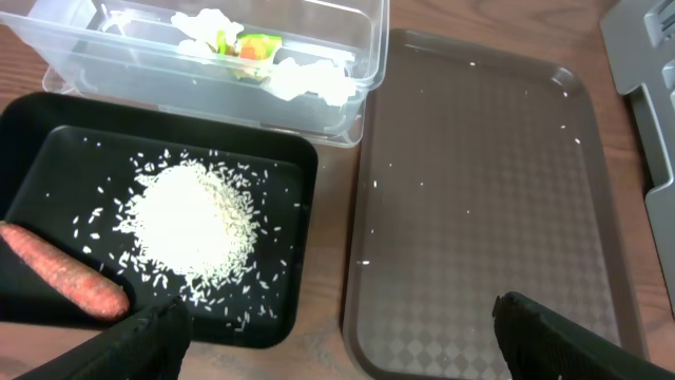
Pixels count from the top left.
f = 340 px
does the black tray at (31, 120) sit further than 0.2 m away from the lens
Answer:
Yes.
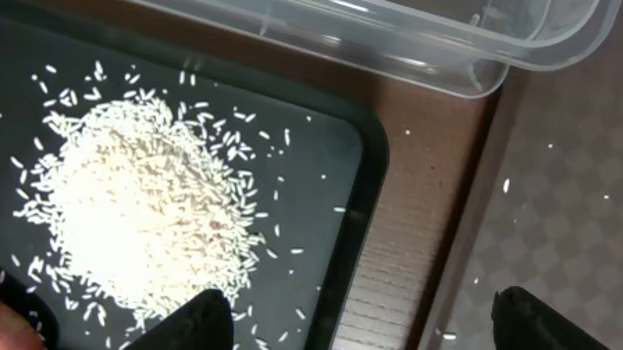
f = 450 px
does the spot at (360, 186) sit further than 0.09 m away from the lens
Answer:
Yes.
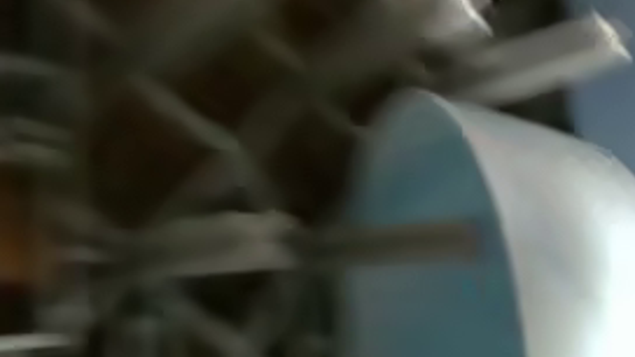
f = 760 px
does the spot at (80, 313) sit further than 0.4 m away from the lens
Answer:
No.
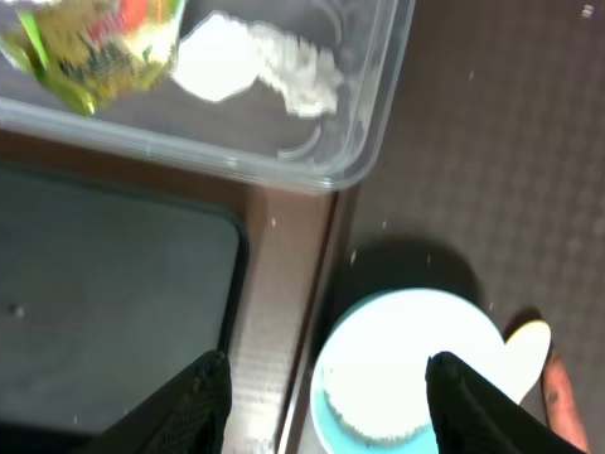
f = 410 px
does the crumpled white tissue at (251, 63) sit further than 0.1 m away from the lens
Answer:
Yes.
